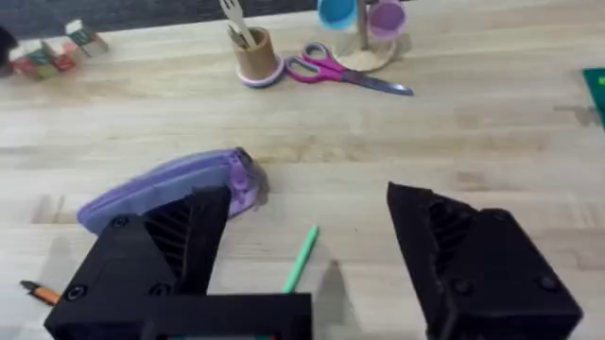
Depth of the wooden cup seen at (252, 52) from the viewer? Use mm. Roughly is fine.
In this image, the depth of the wooden cup seen at (252, 52) is roughly 503 mm.
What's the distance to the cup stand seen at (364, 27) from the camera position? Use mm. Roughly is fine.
The distance from the camera to the cup stand seen at (364, 27) is 507 mm.
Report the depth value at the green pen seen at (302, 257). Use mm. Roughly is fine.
The camera sees the green pen seen at (302, 257) at a depth of 411 mm.
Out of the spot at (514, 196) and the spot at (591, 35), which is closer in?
In this photo, of the spot at (514, 196) and the spot at (591, 35), the one closer to the camera is the spot at (514, 196).
